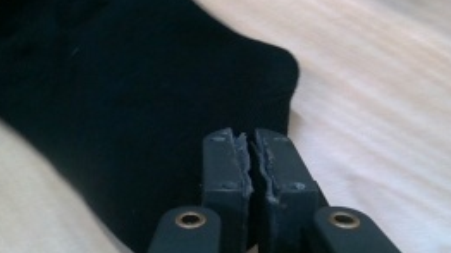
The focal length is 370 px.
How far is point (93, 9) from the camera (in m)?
0.165
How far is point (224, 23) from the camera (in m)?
0.156
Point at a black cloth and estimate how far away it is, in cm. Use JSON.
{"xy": [112, 71], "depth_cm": 14.0}
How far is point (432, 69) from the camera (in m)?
0.128
